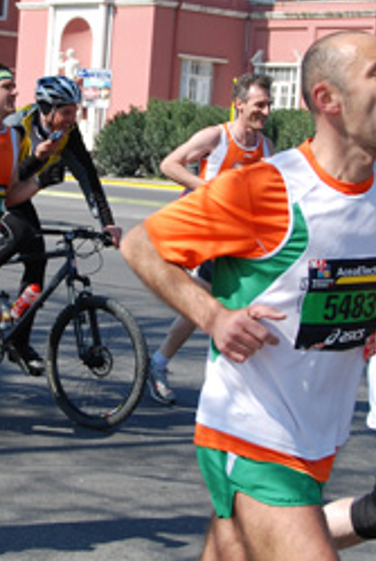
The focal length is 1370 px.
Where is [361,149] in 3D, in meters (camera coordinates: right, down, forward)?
(0.43, -0.33, 3.43)

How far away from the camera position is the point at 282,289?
338 centimetres

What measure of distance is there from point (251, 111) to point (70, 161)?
1150 millimetres

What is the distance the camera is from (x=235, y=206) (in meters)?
3.36

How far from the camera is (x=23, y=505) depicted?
20.6 ft

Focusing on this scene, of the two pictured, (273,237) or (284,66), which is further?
(284,66)

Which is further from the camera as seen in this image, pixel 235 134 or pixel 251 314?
pixel 235 134

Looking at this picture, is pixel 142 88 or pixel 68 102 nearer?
pixel 68 102

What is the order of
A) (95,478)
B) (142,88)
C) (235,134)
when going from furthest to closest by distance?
1. (142,88)
2. (235,134)
3. (95,478)

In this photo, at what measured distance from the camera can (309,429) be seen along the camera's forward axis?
3.39 metres

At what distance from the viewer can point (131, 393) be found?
7.70 m

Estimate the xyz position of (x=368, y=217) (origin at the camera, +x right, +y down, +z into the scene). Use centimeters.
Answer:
(45, -16, 347)

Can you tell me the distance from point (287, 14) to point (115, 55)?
6.16 meters

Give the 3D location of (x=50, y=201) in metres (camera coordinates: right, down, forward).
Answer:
(-2.77, -1.59, 27.57)

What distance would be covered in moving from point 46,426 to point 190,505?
67.0 inches

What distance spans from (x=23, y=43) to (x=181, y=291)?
48468 mm

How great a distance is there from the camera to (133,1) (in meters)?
46.5

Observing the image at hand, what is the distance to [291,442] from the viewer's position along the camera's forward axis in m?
3.35

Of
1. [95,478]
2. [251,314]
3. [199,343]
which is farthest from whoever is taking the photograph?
[199,343]

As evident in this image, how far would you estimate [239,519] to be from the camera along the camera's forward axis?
3367 millimetres

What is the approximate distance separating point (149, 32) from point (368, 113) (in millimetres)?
43446

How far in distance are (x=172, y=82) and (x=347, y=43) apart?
44.1 m

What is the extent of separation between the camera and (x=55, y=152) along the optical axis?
806 centimetres
